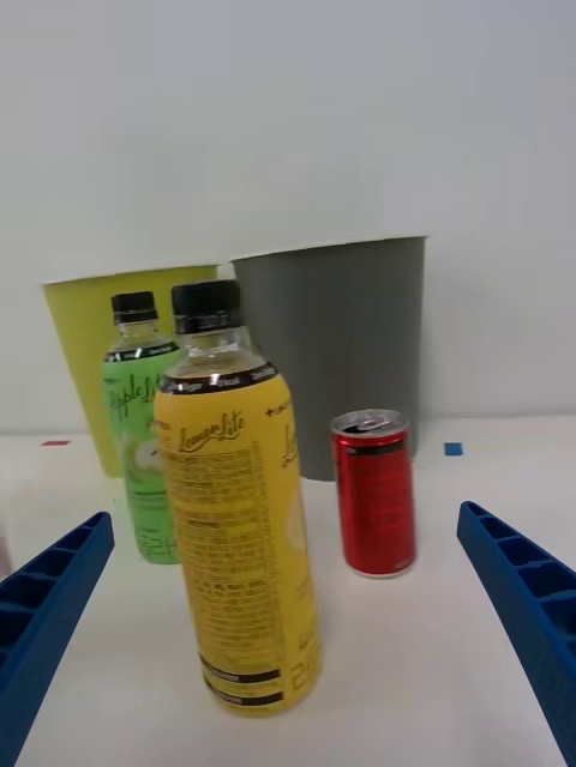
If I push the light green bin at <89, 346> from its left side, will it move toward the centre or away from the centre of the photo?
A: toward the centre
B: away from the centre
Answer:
A
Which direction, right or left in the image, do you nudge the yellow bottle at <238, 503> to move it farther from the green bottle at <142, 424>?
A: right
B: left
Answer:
A
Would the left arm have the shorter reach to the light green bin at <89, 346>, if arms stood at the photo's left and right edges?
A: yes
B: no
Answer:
A
